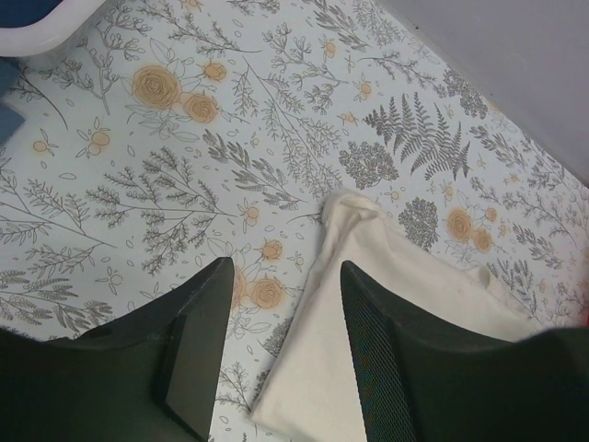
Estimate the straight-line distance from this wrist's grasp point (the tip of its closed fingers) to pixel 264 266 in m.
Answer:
0.182

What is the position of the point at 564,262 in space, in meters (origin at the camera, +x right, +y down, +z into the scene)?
(0.384, 0.053, 0.494)

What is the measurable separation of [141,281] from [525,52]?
19.59 inches

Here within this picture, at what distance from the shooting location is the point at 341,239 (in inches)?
14.27

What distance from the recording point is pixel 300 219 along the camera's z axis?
13.70 inches

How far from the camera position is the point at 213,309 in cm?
11.3

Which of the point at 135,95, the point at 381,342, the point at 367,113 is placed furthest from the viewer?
the point at 367,113

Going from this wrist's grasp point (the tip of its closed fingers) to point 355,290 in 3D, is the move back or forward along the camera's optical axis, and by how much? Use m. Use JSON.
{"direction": "back", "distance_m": 0.034}

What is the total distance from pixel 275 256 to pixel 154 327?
0.256 metres

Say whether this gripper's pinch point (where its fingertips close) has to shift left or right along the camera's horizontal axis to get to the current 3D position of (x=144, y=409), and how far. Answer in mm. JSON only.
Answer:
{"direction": "left", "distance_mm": 24}

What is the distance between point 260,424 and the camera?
0.312 meters

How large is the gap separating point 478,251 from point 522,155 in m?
0.164

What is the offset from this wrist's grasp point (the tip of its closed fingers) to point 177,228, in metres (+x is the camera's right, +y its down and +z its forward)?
(-0.091, -0.014, 0.154)

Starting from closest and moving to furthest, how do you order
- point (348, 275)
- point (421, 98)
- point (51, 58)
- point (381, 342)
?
point (381, 342), point (348, 275), point (51, 58), point (421, 98)

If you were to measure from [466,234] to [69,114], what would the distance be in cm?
42.4

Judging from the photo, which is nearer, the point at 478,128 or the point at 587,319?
the point at 478,128

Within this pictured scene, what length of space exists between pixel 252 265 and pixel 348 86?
0.219 meters

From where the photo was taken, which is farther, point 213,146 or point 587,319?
point 587,319

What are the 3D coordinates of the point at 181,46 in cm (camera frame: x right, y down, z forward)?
(-9.5, -16.0, 32.2)

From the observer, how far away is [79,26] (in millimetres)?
196

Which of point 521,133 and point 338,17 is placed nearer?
point 338,17

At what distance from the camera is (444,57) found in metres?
0.457

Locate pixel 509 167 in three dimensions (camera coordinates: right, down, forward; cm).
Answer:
(29.3, -7.5, 47.2)

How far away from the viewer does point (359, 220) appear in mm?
372

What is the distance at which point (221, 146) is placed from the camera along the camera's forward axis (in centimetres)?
32.6

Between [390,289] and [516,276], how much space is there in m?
0.197

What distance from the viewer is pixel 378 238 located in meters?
0.378
